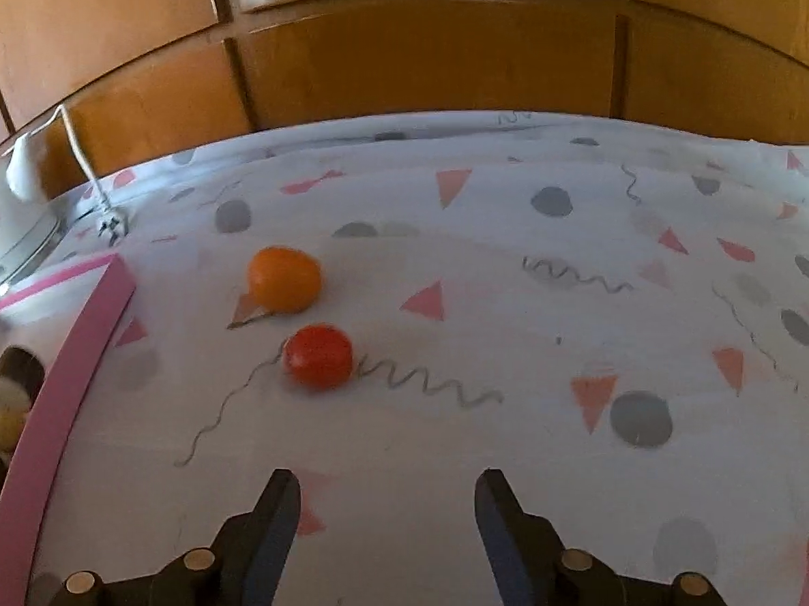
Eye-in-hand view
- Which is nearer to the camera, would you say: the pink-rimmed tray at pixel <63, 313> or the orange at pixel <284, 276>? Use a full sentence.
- Out of the pink-rimmed tray at pixel <63, 313> and the orange at pixel <284, 276>, closest to the camera is the orange.
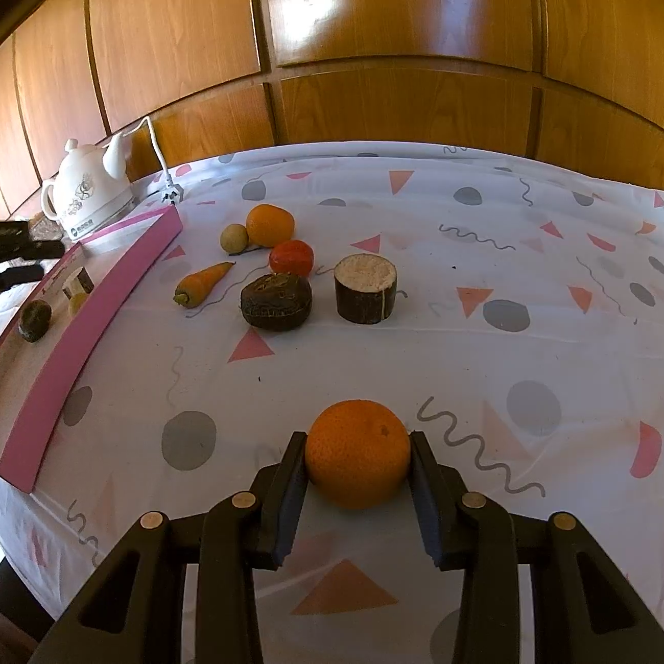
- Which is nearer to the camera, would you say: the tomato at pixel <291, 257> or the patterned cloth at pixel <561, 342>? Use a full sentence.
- Out of the tomato at pixel <291, 257> and the patterned cloth at pixel <561, 342>, closest to the camera is the patterned cloth.
